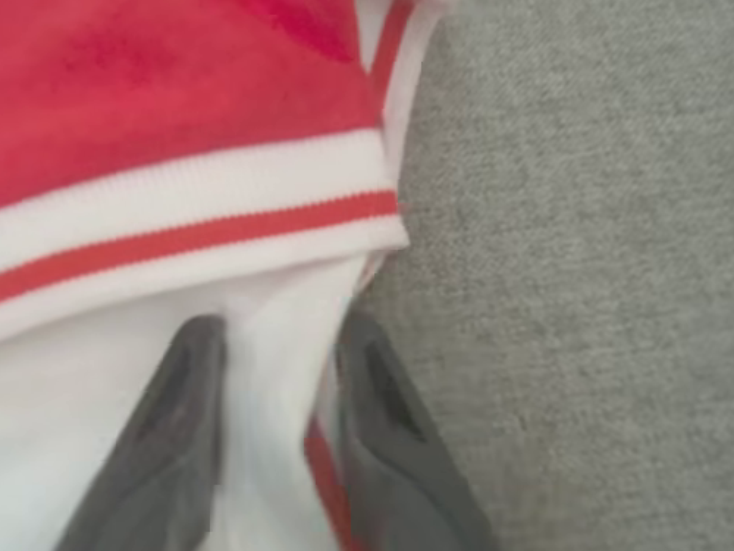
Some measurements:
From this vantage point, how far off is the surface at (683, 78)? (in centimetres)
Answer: 11.9
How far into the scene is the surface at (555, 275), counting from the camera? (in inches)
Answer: 4.1
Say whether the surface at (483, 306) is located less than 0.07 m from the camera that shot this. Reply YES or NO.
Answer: NO
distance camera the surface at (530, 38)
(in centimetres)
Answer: 12.5
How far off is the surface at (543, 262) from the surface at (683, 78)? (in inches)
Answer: 1.6
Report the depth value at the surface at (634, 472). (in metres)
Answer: 0.091
